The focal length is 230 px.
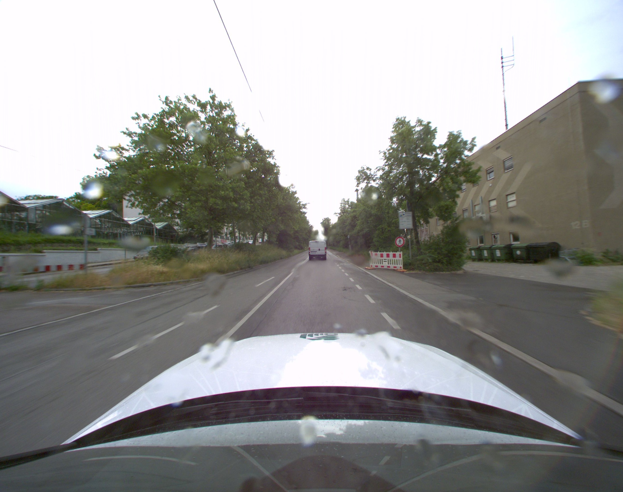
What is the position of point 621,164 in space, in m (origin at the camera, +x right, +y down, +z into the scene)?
(17.80, -4.58, 13.58)

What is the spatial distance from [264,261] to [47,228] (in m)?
23.0

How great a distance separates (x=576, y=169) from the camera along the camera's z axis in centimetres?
1420

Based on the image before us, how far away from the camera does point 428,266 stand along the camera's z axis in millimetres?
12817

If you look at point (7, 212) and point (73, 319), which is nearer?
point (73, 319)

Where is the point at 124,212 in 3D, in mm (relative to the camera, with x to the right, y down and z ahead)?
(-45684, -7554, 55749)

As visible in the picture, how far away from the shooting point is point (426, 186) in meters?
14.2

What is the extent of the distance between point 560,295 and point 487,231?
757 inches

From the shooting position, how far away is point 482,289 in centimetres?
736

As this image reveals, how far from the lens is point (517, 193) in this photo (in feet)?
61.3

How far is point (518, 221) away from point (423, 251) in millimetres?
11129

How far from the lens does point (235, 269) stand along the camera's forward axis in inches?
628

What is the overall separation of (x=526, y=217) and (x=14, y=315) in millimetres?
27053

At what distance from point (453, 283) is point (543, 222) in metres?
13.8

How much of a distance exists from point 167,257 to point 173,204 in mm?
7498

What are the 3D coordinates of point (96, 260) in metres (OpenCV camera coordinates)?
(-22.07, 1.59, 23.50)

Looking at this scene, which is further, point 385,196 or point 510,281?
point 385,196

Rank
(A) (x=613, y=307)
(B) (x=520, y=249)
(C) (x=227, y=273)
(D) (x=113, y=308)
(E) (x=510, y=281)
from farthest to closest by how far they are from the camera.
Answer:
1. (B) (x=520, y=249)
2. (C) (x=227, y=273)
3. (E) (x=510, y=281)
4. (D) (x=113, y=308)
5. (A) (x=613, y=307)

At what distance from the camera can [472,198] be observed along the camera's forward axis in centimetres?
2412

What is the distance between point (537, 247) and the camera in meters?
15.9

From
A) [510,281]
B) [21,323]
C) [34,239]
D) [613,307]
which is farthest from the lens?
[34,239]

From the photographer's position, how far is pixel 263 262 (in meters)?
22.4

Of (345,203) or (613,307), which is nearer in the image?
(613,307)
